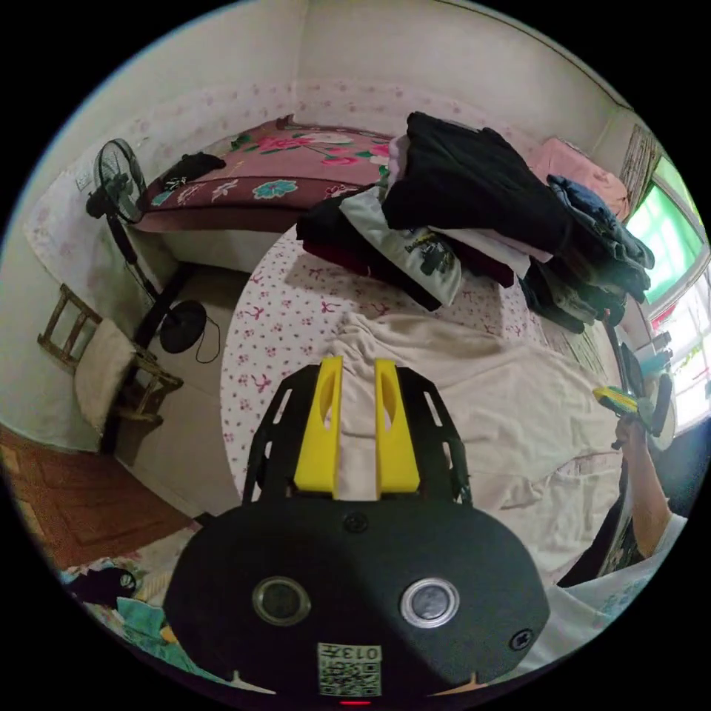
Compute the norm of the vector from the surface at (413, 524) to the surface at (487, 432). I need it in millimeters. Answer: 275
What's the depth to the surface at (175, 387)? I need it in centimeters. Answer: 82
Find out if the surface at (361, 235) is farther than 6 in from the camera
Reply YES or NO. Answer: YES.
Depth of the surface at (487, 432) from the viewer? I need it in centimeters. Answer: 25
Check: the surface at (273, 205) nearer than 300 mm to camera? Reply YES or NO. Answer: NO.
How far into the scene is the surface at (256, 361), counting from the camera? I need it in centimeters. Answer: 26
